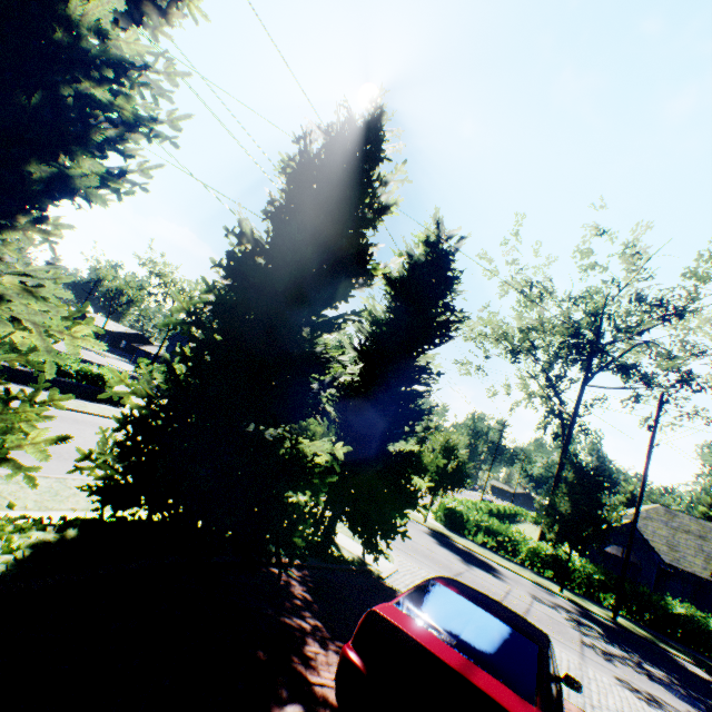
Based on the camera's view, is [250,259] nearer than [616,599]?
Yes

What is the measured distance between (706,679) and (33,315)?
2465 cm

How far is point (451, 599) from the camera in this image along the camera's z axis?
4.10m

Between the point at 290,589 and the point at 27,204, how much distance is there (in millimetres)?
6905

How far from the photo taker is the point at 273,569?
7.18m

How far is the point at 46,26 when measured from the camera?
119 inches

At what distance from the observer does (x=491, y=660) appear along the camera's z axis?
3365 millimetres

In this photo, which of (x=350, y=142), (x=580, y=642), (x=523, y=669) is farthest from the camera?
(x=580, y=642)

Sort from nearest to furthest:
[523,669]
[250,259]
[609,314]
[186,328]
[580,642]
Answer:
1. [523,669]
2. [186,328]
3. [250,259]
4. [580,642]
5. [609,314]

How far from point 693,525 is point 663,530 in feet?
9.29

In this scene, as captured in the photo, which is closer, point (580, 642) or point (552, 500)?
point (580, 642)

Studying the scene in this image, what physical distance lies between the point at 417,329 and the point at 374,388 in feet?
8.06

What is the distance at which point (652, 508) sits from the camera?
31266 mm

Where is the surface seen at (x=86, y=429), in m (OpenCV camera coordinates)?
(-11.10, 3.04, 14.65)

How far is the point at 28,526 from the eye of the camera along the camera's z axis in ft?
14.2

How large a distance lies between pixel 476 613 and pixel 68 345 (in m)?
5.47

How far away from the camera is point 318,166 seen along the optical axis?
7320 millimetres

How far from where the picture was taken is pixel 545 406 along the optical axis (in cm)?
3159

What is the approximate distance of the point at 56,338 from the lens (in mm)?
5457

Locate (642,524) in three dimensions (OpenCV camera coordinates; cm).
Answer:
(2391, 1407, 2972)

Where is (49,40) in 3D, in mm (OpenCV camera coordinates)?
(-2652, -2729, 3080)

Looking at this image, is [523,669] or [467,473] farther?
[467,473]

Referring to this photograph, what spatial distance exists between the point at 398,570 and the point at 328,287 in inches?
412
